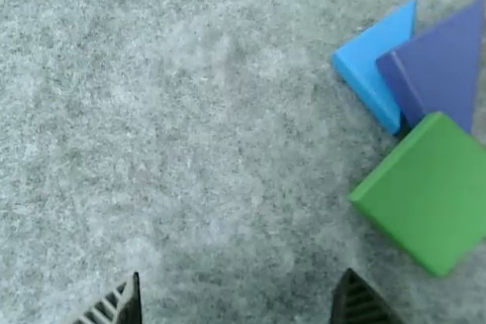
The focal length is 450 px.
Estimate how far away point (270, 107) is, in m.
0.16
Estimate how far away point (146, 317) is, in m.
0.15
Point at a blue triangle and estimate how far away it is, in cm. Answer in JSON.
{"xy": [431, 72], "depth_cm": 13.7}
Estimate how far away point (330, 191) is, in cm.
14.7
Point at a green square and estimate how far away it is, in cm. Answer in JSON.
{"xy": [434, 194], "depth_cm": 12.8}
